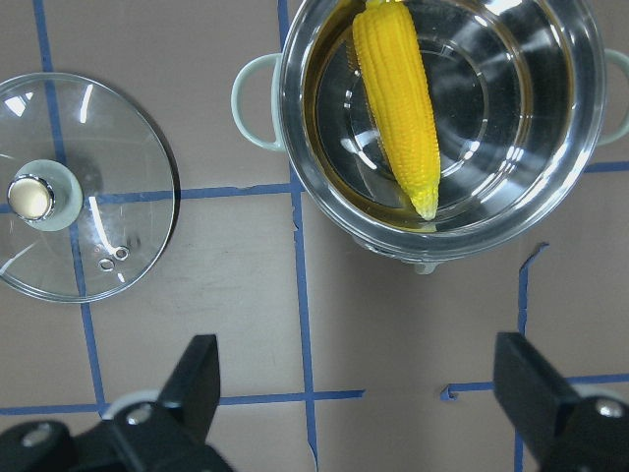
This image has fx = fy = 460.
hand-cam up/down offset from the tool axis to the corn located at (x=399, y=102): Up by 9.8 cm
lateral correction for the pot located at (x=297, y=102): Left
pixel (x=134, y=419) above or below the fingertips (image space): Below
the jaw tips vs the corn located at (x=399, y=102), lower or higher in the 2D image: Lower
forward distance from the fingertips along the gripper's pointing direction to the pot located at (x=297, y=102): 20.2 cm
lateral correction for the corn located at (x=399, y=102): Right
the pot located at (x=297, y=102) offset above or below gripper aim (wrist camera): Up by 9.6 cm
